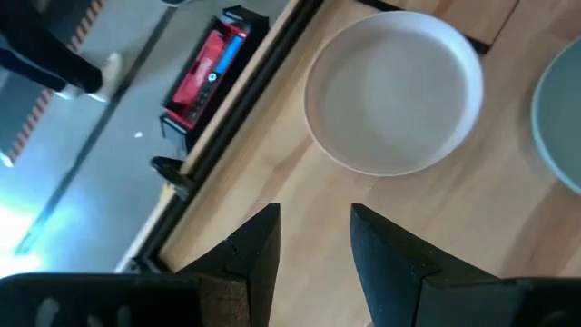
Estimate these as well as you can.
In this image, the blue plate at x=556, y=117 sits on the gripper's right.
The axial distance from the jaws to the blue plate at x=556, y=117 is 18cm.
